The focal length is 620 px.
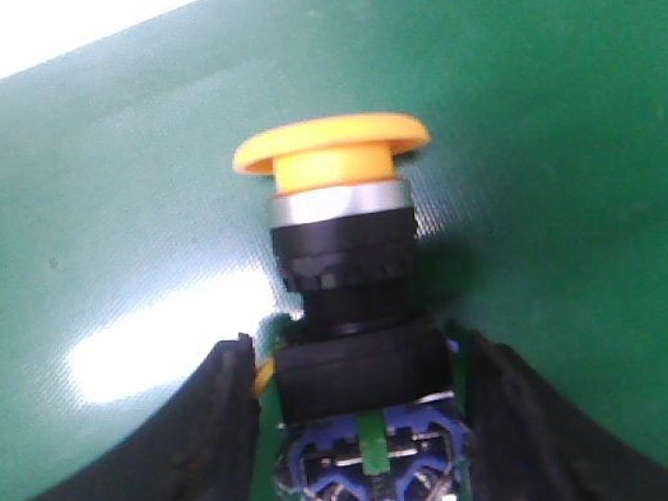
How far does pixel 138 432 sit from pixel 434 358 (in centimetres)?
5.2

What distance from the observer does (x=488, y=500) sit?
0.344 ft

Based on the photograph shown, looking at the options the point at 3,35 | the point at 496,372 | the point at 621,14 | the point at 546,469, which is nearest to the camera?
the point at 546,469

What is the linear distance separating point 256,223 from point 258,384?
4.2 cm

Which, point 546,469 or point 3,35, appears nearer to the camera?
point 546,469

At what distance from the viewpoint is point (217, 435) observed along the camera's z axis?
0.090 m

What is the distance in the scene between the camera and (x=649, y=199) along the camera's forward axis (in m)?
0.138

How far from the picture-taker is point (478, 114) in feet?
0.461

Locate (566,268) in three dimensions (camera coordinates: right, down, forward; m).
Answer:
(0.052, 0.004, 0.139)

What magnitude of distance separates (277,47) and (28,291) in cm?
8.1

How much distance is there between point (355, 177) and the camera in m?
0.113

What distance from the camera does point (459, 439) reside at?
11.5 cm

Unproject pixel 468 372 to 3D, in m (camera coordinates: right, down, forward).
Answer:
(0.027, 0.024, 0.123)

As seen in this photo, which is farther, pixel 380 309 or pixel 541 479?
pixel 380 309

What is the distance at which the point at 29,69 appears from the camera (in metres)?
0.153

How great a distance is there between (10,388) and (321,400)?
0.278ft

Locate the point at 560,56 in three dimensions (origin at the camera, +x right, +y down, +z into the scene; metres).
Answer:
(0.051, -0.044, 0.139)

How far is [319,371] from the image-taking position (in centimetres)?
10.9

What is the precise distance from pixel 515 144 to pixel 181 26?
3.25 inches

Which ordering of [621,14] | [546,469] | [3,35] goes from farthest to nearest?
[3,35] → [621,14] → [546,469]

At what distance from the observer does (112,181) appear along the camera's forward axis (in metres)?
0.149

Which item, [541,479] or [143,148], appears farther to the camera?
[143,148]
